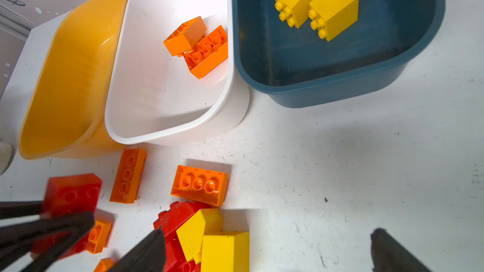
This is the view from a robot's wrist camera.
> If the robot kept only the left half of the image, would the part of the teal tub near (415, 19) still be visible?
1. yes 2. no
2.
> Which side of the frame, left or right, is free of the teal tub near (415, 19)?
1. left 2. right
1.
